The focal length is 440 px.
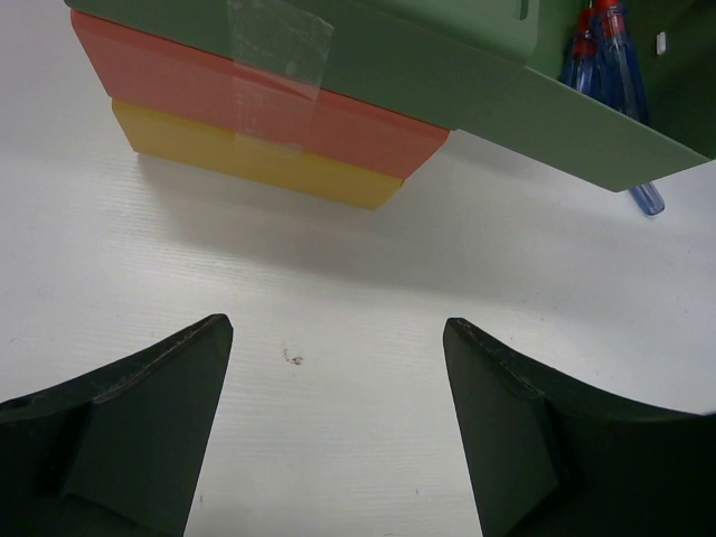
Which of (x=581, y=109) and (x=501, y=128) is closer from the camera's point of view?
(x=581, y=109)

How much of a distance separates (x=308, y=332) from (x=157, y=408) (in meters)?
0.249

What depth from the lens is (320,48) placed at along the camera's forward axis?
0.190m

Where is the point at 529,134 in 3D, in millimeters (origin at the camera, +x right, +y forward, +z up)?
(94, 232, 75)

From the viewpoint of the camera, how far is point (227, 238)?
34.0 cm

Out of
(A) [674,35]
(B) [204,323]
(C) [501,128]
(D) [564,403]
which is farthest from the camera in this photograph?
(A) [674,35]

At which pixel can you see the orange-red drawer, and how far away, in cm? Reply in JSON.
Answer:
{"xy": [247, 106], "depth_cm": 24.0}

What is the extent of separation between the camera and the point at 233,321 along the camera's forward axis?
0.330m

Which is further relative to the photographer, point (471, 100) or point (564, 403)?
point (471, 100)

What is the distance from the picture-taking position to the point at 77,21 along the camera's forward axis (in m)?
0.190

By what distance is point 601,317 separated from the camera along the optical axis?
423mm

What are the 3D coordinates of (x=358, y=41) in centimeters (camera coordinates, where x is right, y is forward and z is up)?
(0.2, 18.4, 9.9)

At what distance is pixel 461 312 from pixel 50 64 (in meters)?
0.381

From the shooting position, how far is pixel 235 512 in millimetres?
306

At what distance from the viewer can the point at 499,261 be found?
1.322ft

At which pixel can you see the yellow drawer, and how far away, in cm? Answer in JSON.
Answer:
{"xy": [257, 161], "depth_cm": 31.0}

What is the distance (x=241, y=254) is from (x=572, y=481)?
0.998ft

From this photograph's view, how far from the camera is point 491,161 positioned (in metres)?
0.420

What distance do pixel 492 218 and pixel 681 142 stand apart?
18.0cm
